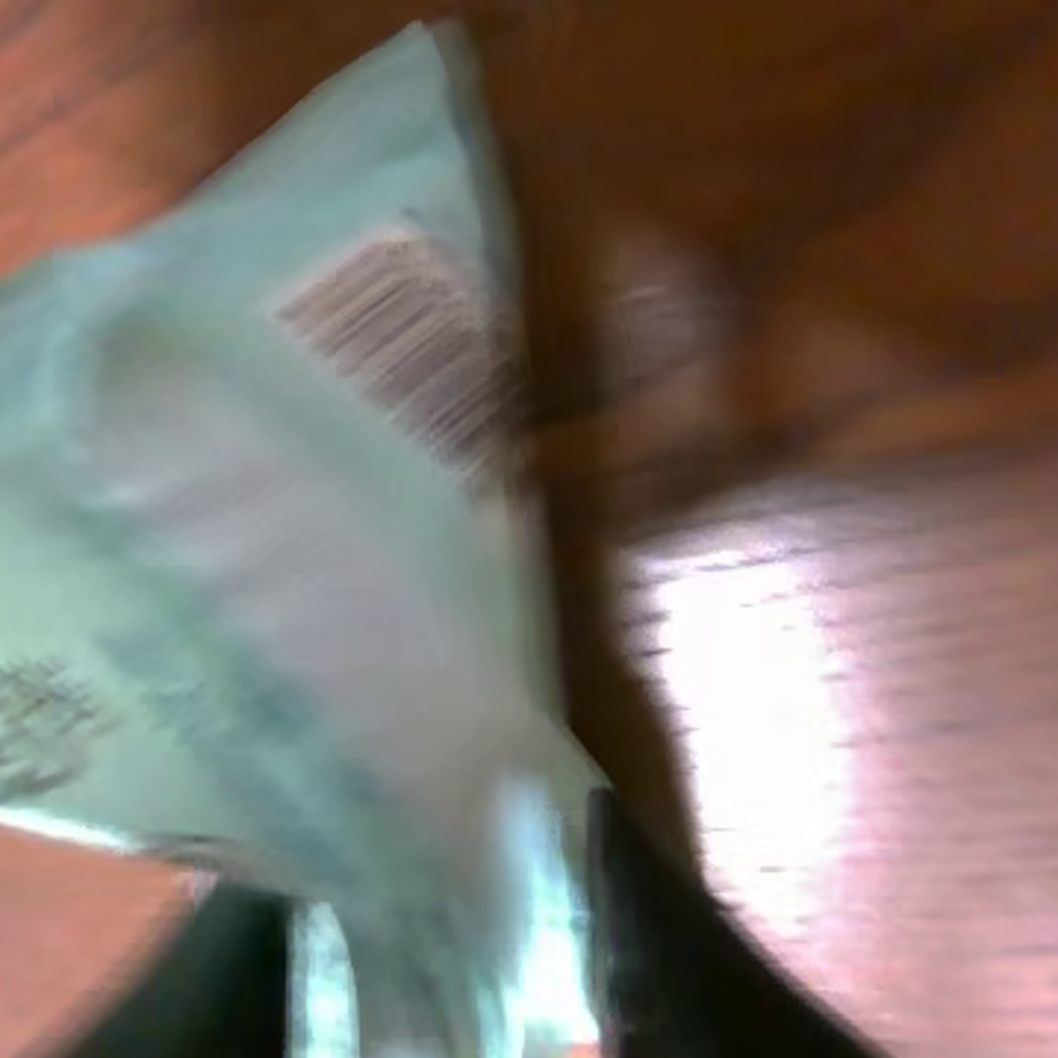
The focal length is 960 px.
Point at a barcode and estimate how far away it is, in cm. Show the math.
Pixel: (387, 313)
Endpoints: (371, 403), (475, 283)
Size in pixels = √((475 − 371)² + (403 − 283)²) = 159 px
True size ≈ 1.7 cm
Distance from the camera = focal length × true size ÷ size in pixels = 960 × 1.7 ÷ 159 = 10.3 cm
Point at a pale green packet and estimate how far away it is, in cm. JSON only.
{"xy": [92, 590], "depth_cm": 8.0}
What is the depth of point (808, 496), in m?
0.10
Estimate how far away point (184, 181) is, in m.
0.11
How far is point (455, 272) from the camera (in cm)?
9.7
